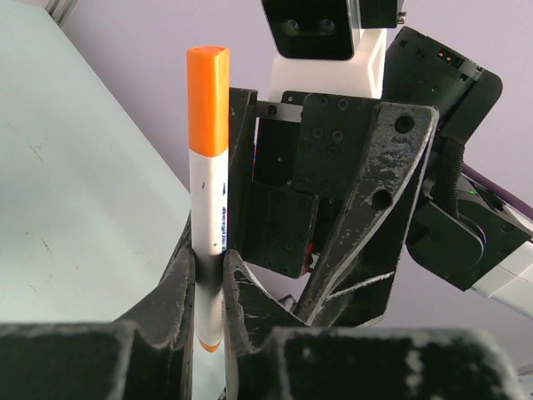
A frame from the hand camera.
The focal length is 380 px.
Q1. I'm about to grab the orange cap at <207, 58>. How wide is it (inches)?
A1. About 0.5 inches

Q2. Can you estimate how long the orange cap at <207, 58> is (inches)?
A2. About 1.2 inches

